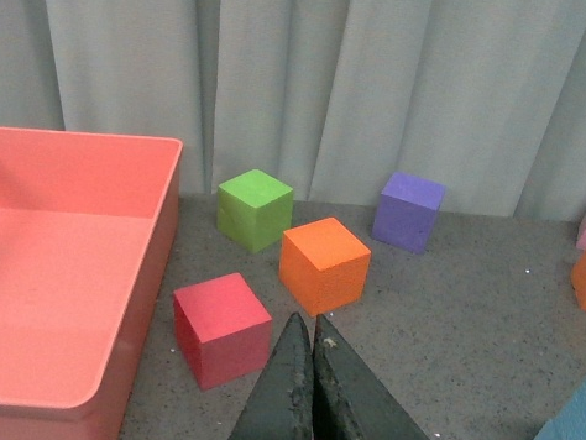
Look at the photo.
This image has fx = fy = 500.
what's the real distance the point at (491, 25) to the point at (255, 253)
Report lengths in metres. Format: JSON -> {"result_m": 0.341}
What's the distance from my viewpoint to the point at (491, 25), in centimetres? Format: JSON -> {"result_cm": 52.9}
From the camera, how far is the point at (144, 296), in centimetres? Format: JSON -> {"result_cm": 38.4}
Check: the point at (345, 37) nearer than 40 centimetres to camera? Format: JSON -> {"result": false}
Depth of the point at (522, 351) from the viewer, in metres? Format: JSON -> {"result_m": 0.462}
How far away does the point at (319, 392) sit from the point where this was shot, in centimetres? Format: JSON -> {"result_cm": 8.3}
